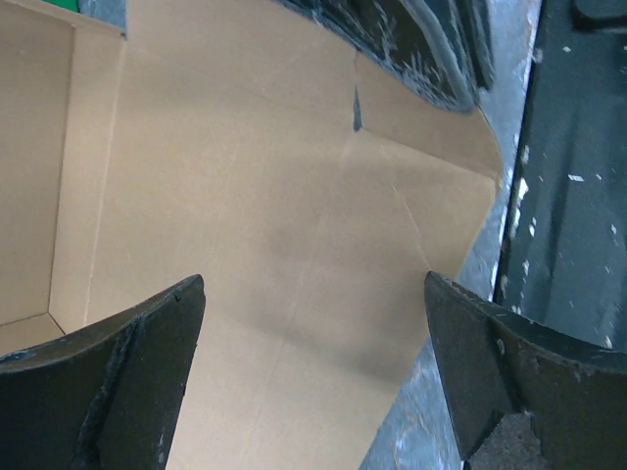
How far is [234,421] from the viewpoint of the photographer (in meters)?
0.246

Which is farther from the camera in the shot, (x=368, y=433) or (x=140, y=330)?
(x=368, y=433)

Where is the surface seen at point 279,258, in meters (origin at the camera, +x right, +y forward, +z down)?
(-0.024, 0.232, 0.013)

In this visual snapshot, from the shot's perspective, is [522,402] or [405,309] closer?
[522,402]

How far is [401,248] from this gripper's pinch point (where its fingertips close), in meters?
0.068

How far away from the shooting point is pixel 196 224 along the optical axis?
0.261 metres

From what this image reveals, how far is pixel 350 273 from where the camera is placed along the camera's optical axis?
0.211 metres

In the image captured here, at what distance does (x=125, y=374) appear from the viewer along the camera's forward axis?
3.48 inches

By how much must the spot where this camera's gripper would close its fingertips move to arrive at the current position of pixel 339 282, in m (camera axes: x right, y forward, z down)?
(0.013, 0.065, 0.006)

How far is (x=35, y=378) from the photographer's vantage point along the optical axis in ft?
0.199

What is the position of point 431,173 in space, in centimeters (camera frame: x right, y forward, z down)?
(5.6, 19.1, -3.1)

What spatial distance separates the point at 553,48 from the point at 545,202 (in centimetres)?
7.0

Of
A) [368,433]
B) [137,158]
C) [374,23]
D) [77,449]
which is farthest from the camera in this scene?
[137,158]

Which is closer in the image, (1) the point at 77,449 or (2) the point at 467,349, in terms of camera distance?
(1) the point at 77,449

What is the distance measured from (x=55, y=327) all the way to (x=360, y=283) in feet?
0.953

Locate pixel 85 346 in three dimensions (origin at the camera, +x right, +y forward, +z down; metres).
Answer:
(-0.050, 0.081, 0.024)

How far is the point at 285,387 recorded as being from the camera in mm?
230

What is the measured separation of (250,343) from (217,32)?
0.203 m

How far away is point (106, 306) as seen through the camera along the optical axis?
0.309 m

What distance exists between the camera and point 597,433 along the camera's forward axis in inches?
2.38

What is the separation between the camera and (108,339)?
0.281ft

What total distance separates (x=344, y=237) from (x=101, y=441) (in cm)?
15.2

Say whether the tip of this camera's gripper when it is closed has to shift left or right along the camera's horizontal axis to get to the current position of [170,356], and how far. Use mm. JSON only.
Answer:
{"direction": "left", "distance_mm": 42}

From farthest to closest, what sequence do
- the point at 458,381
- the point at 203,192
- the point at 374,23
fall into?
the point at 203,192, the point at 458,381, the point at 374,23

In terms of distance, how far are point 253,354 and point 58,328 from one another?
0.212 meters

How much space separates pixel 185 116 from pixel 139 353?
0.209 metres

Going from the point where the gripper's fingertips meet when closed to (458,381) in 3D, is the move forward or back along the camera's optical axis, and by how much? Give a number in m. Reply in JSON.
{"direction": "back", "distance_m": 0.033}
